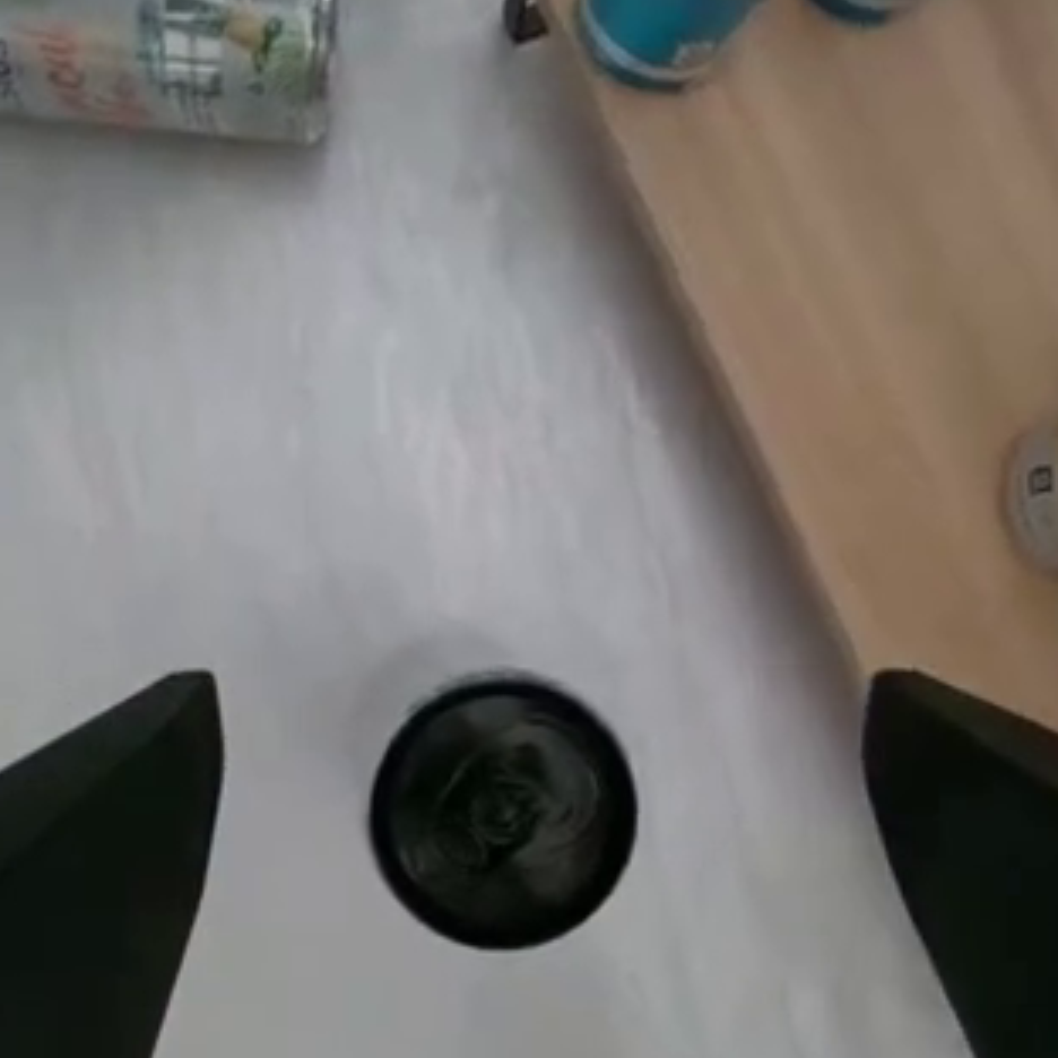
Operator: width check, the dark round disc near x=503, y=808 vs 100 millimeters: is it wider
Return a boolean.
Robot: false
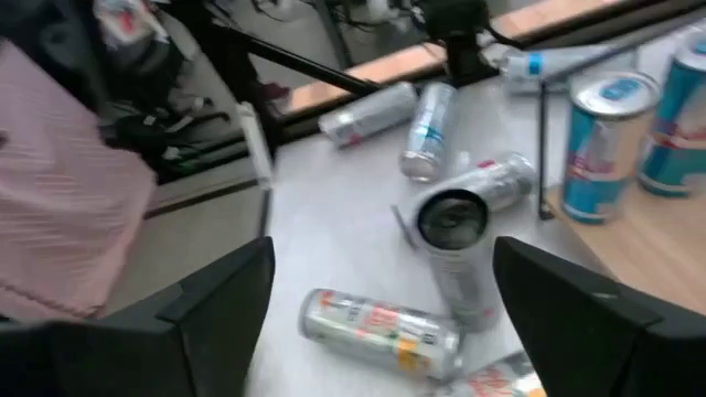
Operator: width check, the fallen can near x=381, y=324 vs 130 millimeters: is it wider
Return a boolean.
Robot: false
